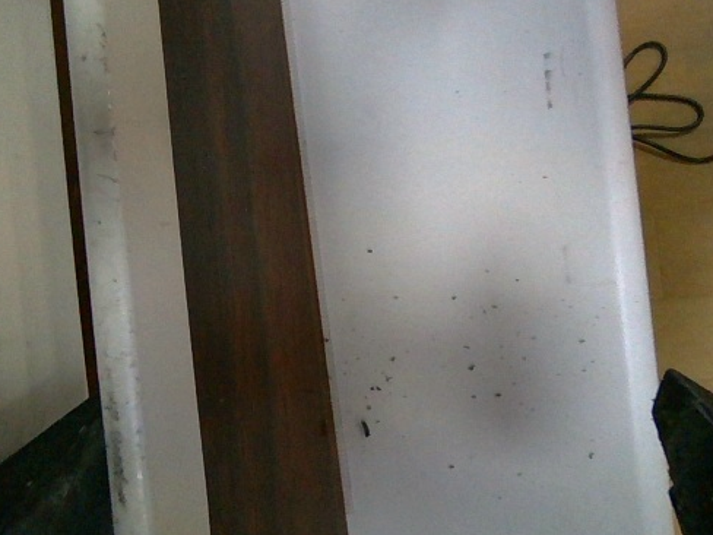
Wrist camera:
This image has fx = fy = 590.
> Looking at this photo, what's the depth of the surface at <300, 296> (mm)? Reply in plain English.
Measured from the camera, the surface at <300, 296> is 235 mm away.
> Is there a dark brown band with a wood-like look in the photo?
Yes
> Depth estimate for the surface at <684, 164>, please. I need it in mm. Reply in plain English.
The z-distance from the camera to the surface at <684, 164> is 915 mm.
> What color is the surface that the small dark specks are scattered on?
White
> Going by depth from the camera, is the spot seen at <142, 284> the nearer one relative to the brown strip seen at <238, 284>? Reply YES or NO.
YES
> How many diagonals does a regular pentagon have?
Five
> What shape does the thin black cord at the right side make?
It curves into narrow, rounded loops.
